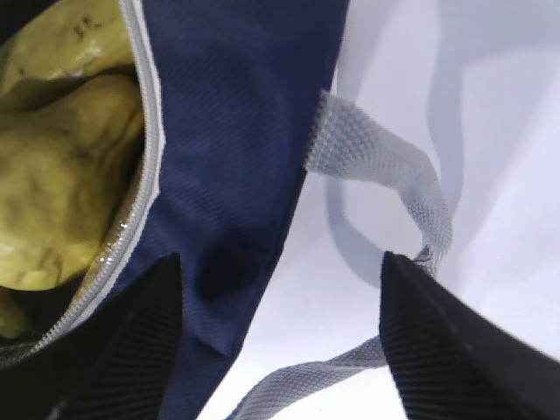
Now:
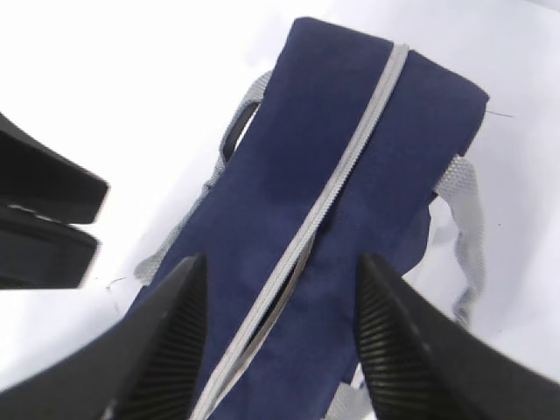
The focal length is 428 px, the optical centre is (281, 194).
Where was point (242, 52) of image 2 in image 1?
out of view
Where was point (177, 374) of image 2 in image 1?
on the gripper
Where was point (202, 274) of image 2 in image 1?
on the gripper
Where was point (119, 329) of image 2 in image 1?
on the gripper
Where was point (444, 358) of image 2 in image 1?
on the gripper
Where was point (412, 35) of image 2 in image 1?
out of view
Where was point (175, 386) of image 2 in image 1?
on the gripper
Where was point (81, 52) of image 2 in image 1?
out of view
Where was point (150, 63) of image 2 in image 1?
out of view
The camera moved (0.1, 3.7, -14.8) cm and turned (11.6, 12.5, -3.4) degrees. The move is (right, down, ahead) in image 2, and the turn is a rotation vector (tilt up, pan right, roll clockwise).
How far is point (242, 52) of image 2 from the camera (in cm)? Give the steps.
In image 1: out of view, so can't triangulate
Depth by eye ≈ 45.5 cm
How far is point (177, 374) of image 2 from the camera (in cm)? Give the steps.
In image 1: it moves with the camera, so can't triangulate
Depth by eye ≈ 9.2 cm
